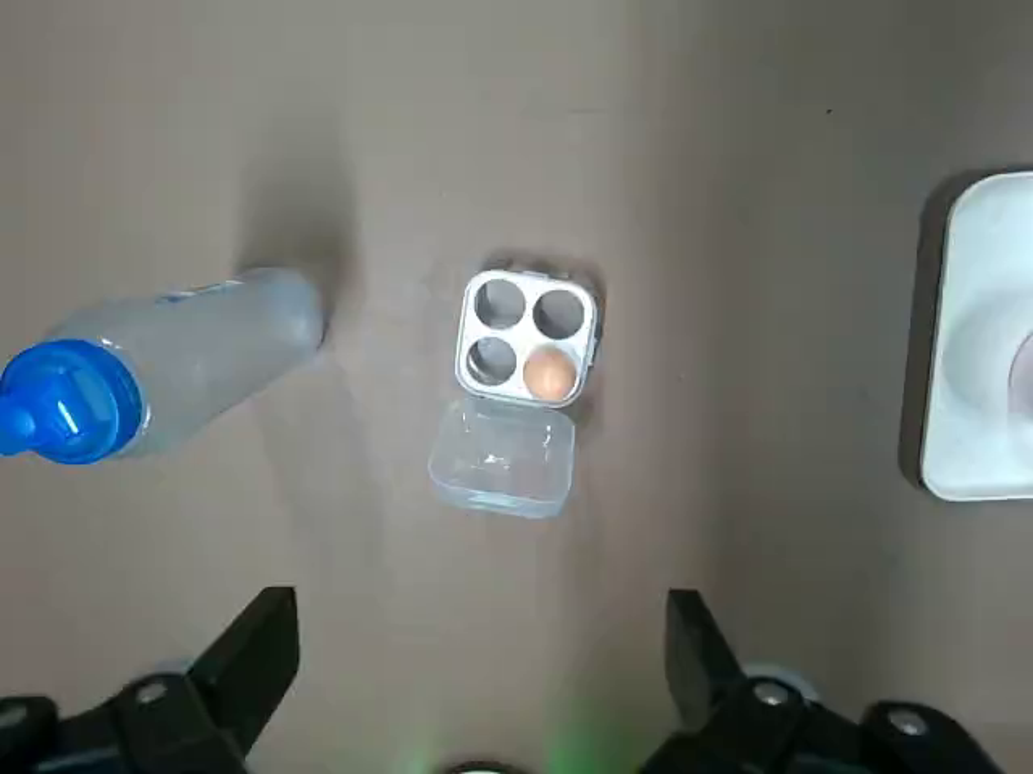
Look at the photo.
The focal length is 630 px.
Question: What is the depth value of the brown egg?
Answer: 18.9in

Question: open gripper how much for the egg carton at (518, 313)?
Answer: 4.3in

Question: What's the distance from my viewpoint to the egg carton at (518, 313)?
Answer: 20.0in

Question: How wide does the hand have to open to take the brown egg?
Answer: 1.6in

